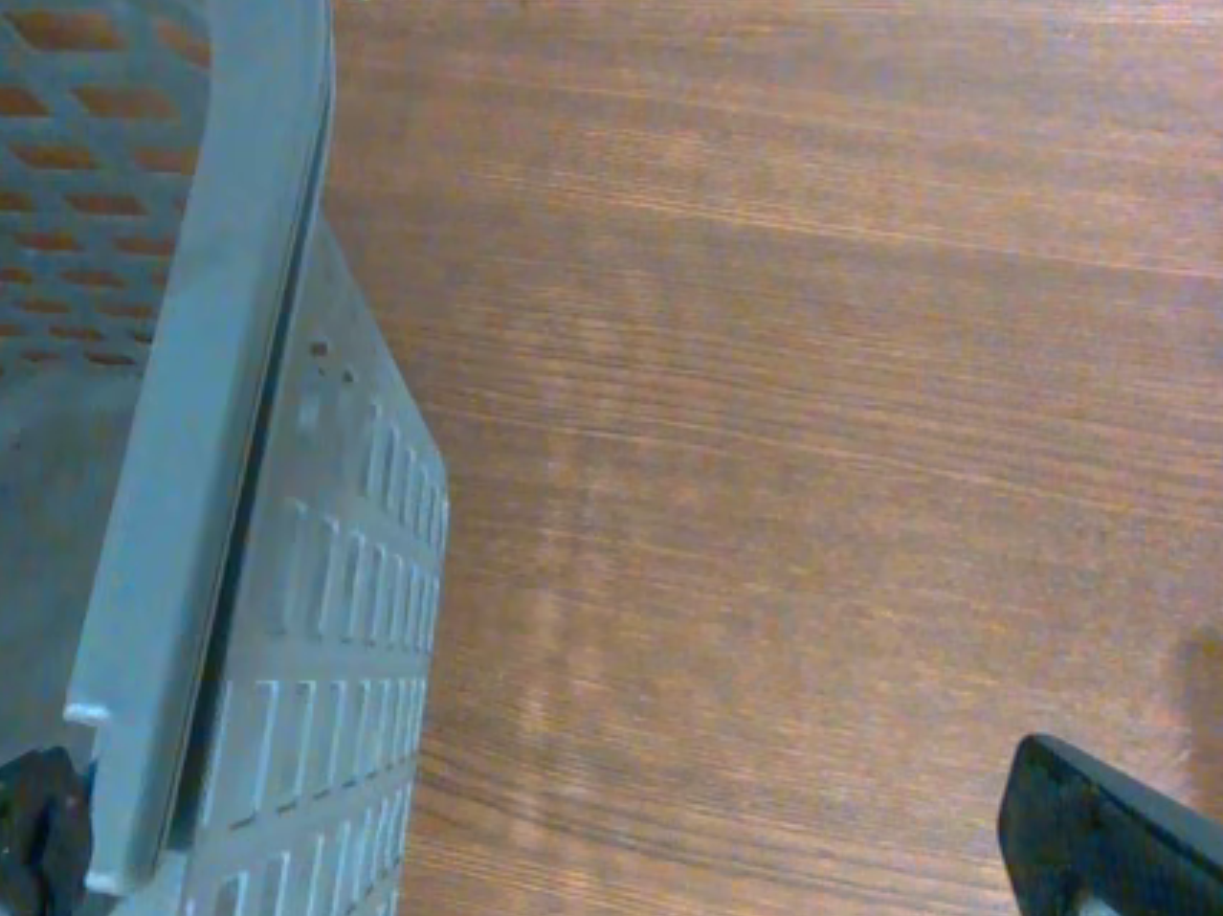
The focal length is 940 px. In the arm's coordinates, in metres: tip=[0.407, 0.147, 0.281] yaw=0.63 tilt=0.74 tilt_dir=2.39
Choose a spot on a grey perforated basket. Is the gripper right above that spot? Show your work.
Grey perforated basket: pixel (41, 475)
Going straight down, the gripper lands at: (667, 740)
Offset right in the picture: about -0.263 m
Offset up in the picture: about 0.105 m
Picture right, in the arm's axes = (cos(yaw), sin(yaw)) = (cos(0.63), sin(0.63)) = (0.808, 0.589)
Picture up, in the arm's axes = (-sin(yaw), cos(yaw)) = (-0.589, 0.808)
Move = offset right * picture right + offset up * picture up = -0.263 * (0.808, 0.589) + 0.105 * (-0.589, 0.808) = (-0.274, -0.070) m
New position = tip + move = (0.407, 0.147) + (-0.274, -0.070) = (0.133, 0.077) m
Distance to move = sqrt((-0.274)^2 + (-0.070)^2) = 0.283 m
Lined up (within 0.02 m)? 0.283 >= 0.02, so no
